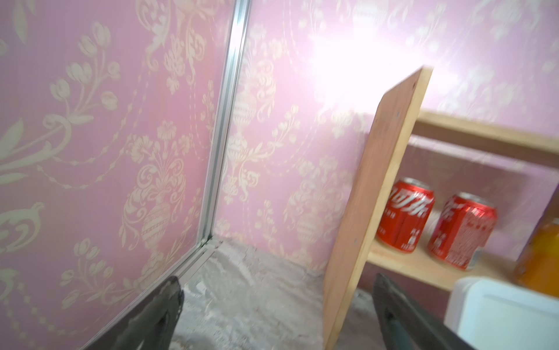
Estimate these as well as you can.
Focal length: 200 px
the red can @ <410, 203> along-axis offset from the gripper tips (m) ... 0.20
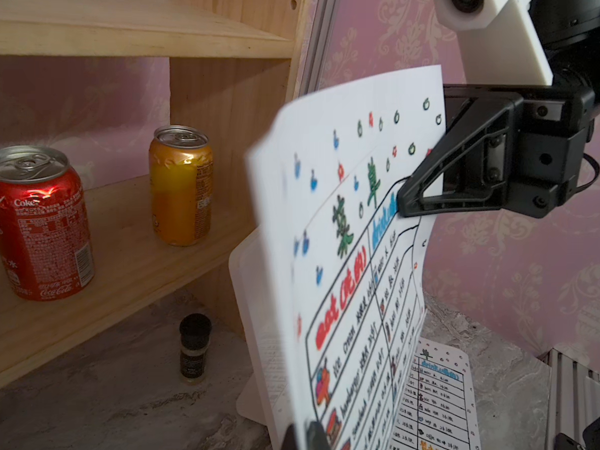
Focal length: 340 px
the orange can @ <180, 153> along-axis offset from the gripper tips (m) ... 0.27
